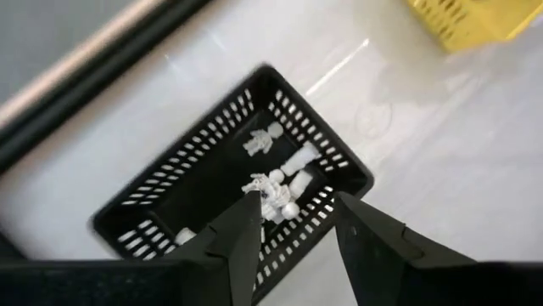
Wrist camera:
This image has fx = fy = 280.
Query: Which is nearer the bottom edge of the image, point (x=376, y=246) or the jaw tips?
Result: Point (x=376, y=246) is closer to the bottom edge than the jaw tips.
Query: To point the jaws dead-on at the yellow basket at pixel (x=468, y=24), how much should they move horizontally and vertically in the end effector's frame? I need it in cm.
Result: Move 14.8 cm to the right and 8.0 cm up.
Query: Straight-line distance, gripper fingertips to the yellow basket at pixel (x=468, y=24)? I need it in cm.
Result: 22.5 cm.
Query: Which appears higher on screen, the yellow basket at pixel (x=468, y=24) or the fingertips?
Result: In the photo, the yellow basket at pixel (x=468, y=24) appears higher than the fingertips.
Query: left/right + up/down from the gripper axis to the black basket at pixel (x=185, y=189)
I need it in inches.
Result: The alignment correction needed for the black basket at pixel (x=185, y=189) in the gripper frame is 3.2 in to the left and 1.9 in down.
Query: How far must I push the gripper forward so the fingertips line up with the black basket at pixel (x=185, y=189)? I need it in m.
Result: 0.103 m more.
